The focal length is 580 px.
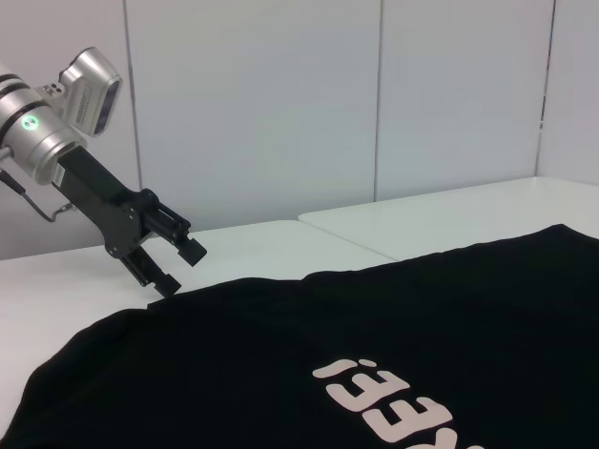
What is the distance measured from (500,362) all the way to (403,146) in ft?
2.131

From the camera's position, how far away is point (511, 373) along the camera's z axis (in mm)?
430

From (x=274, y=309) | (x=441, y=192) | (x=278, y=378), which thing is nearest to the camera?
(x=278, y=378)

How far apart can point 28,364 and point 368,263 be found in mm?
378

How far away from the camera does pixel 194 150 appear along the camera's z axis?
867 millimetres

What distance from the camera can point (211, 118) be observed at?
868mm

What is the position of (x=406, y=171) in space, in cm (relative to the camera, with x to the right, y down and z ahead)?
(19.7, -9.8, 105.9)

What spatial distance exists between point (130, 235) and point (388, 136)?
59.1cm

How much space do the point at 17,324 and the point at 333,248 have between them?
372mm

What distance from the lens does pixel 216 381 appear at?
41.8 centimetres

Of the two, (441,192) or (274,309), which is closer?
(274,309)

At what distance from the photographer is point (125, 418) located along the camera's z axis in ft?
1.225

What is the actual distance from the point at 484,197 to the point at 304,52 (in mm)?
411

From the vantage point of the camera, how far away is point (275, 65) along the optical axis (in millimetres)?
893

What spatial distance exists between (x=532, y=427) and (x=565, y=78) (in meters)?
0.958

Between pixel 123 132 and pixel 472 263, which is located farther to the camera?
pixel 123 132

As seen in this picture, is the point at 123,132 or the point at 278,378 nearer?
the point at 278,378

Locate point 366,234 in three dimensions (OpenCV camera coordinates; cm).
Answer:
(9.4, 1.5, 80.9)

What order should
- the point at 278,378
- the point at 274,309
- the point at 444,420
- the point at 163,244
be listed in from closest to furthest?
the point at 444,420 < the point at 278,378 < the point at 274,309 < the point at 163,244

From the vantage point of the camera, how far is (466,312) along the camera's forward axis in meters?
0.539

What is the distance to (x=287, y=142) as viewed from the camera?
934mm

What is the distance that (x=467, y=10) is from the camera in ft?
3.405

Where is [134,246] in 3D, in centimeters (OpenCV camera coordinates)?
(-15.9, 2.1, 56.2)
